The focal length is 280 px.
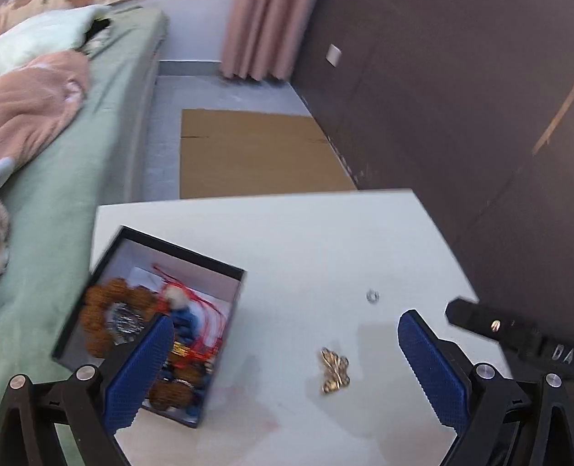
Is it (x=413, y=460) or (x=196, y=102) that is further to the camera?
(x=196, y=102)

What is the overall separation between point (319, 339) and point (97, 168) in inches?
13.68

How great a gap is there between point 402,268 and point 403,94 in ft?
2.559

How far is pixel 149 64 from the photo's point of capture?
74.6 centimetres

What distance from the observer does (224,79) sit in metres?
1.509

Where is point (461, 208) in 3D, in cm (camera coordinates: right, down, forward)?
(49.7, -7.0, 69.0)

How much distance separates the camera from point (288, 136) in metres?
1.259

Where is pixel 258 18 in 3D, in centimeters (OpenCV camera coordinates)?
(-14.8, -112.8, 115.7)

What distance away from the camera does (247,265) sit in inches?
10.77

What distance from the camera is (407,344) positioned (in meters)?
0.097

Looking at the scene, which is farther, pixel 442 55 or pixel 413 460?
pixel 442 55

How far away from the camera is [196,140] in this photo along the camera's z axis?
1079mm

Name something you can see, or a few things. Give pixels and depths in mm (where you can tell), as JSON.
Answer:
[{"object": "green sheet", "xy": [56, 199], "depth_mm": 251}, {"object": "white table", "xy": [308, 233], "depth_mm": 318}, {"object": "brown bead bracelet", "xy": [102, 307]}, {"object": "small silver ring", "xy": [373, 296]}, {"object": "cardboard sheet", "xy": [256, 153], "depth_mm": 1118}, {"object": "dark wall", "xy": [490, 80], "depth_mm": 521}]

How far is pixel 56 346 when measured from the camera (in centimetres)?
12.3

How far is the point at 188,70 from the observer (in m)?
1.428

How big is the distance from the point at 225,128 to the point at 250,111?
0.225m

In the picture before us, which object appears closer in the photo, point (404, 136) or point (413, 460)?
point (413, 460)

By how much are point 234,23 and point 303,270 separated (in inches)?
57.52
